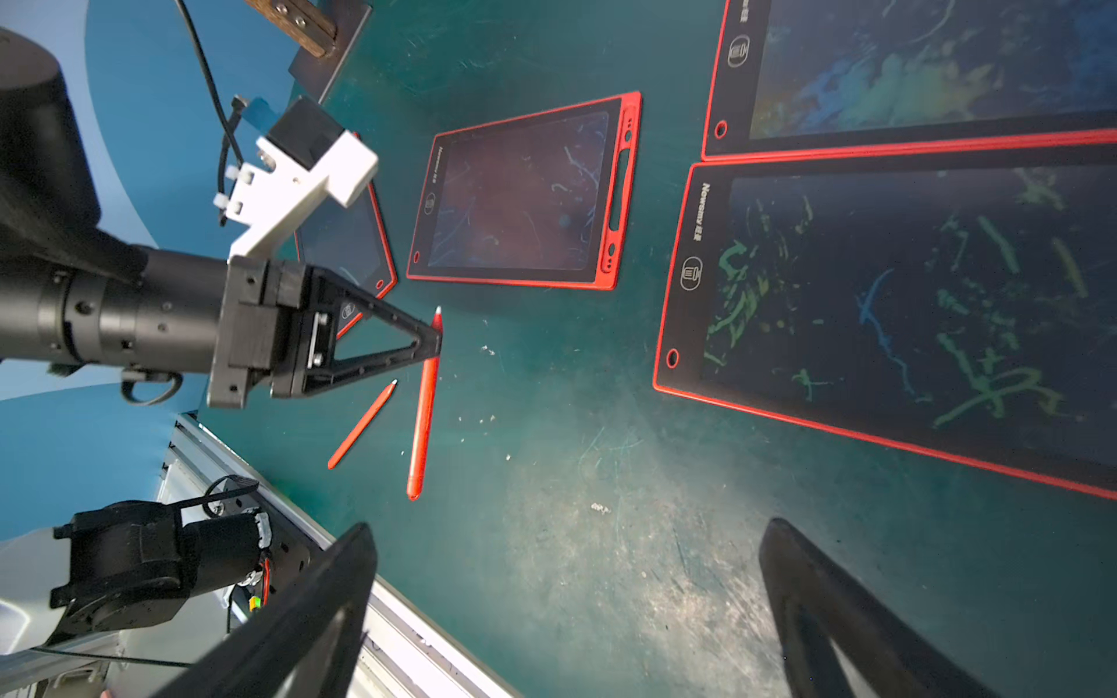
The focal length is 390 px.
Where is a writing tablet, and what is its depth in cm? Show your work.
Position in the image: (519, 193)
Edge pixels: (519, 285), (528, 114)
Apparent size = sqrt((528 - 519)^2 + (285 - 114)^2) = 171 px
True size: about 14.7 cm
Distance = focal length * true size / apparent size = 390 * 14.7 / 171 = 33.5 cm
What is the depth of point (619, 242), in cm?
28.5
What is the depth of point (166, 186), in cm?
52.9
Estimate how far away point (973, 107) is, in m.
0.200
